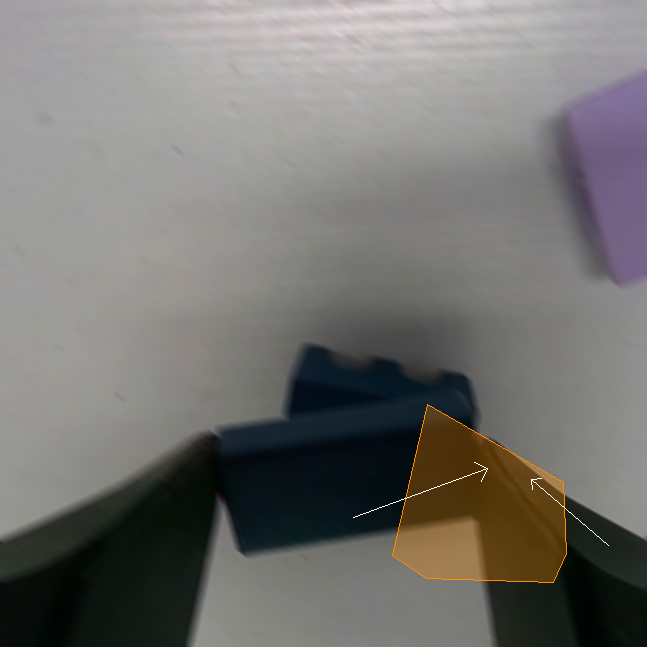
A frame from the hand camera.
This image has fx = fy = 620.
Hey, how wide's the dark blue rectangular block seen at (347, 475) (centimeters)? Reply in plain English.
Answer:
Approximately 3.1 centimeters.
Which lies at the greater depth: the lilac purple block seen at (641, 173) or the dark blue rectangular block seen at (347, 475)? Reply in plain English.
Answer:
That would be the lilac purple block.
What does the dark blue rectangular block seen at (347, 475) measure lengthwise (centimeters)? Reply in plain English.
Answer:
I'd guess 5.8 centimeters.
